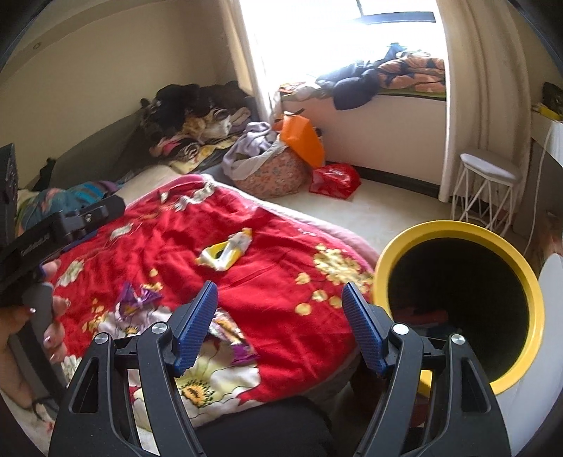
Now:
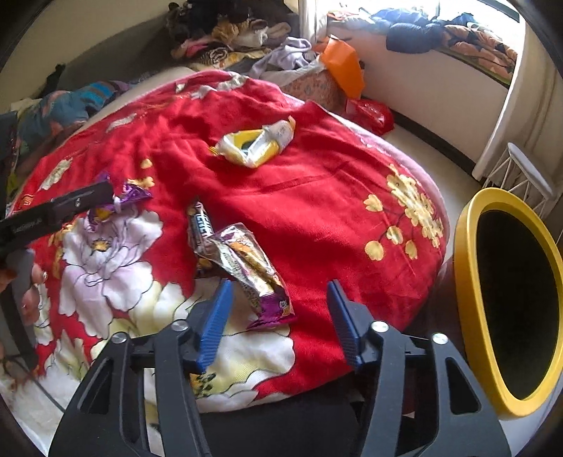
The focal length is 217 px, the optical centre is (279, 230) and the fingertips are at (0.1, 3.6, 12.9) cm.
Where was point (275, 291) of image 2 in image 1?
[241, 341]
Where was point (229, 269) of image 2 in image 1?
[215, 333]
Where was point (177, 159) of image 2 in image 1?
[175, 269]
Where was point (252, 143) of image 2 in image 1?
[222, 252]
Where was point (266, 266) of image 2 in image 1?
[236, 329]
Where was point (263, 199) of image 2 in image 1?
[232, 291]
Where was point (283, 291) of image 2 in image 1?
[245, 341]
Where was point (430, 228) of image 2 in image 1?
[356, 281]
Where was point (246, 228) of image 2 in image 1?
[223, 310]
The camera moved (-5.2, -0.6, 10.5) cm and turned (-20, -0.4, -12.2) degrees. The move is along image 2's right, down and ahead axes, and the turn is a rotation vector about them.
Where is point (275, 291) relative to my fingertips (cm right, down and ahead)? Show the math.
In image 1: (241, 341)
Lens distortion: too large to triangulate
Estimated depth ≈ 12.3 cm
Right of the camera = (x - centre x) · depth / focal length = (275 - 279) · 12.3 / 217 = -0.2 cm
Down from the camera = (y - centre y) · depth / focal length = (291 - 230) · 12.3 / 217 = 3.5 cm
Offset = (right, down, depth) - fingertips = (-0.2, 3.5, 12.3) - (0.1, 3.6, 12.9) = (-0.3, -0.1, -0.6) cm
Would the fingertips close on that exact spot? yes
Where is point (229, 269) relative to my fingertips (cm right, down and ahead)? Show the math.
In image 1: (215, 333)
Lens distortion: too large to triangulate
Estimated depth ≈ 12.9 cm
Right of the camera ≈ -3.1 cm
Down from the camera ≈ 2.4 cm
Offset = (right, down, depth) - fingertips = (-3.1, 2.4, 12.9) - (0.1, 3.6, 12.9) = (-3.2, -1.2, 0.0) cm
Would the fingertips close on that exact spot? maybe
